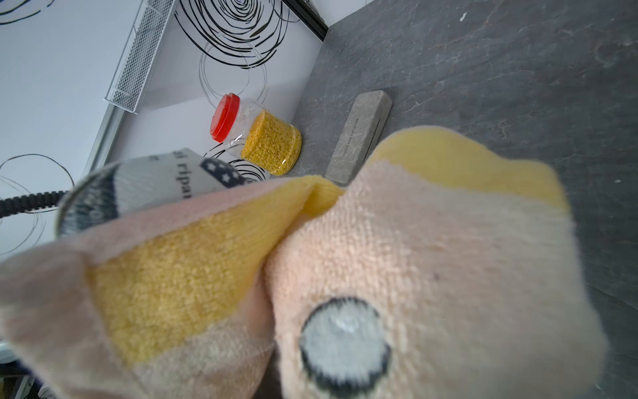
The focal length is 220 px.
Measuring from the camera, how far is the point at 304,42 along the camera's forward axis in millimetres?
717

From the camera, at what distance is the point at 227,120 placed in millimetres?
481

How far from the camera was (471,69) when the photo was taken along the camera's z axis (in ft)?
0.99

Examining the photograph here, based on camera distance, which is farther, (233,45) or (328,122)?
(233,45)

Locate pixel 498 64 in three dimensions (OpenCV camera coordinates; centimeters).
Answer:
(23.1, -15.5, 27.6)

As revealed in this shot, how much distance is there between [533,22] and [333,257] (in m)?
0.38

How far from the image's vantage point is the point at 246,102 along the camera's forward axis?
50.5 centimetres

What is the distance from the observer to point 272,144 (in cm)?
53.9

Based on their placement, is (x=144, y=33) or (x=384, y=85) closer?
(x=384, y=85)

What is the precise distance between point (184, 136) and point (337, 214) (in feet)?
2.19

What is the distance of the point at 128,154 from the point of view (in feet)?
1.81

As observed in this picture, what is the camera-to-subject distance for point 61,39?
45.4cm

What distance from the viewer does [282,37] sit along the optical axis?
26.94 inches

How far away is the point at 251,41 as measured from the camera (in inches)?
25.28

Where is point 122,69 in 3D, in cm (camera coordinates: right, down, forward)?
(-39.6, -24.9, 46.2)

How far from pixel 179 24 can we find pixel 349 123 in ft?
1.63

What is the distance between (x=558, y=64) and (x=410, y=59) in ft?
0.67

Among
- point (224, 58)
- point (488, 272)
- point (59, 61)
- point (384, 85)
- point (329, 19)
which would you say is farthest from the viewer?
point (329, 19)

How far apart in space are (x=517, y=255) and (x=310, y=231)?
5.4 centimetres

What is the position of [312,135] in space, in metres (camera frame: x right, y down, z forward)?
(0.001, -0.150, 0.567)

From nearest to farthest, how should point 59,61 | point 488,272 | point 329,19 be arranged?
1. point 488,272
2. point 59,61
3. point 329,19

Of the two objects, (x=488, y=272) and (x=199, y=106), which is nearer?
(x=488, y=272)
